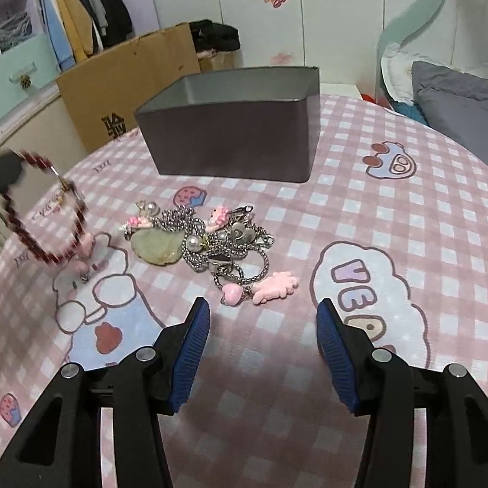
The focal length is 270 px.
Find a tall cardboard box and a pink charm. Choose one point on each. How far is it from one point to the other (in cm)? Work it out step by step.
Tall cardboard box: at (102, 92), depth: about 66.7 cm
Pink charm: at (280, 284), depth: about 14.4 cm
Difference across the image: about 72.4 cm
Depth difference = 66.7 - 14.4 = 52.3 cm
Distance = sqrt(difference across the image^2 + depth difference^2) = sqrt(72.4^2 + 52.3^2) = 89.3 cm
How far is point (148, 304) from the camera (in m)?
0.147
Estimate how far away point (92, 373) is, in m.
0.066
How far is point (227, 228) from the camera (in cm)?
17.7
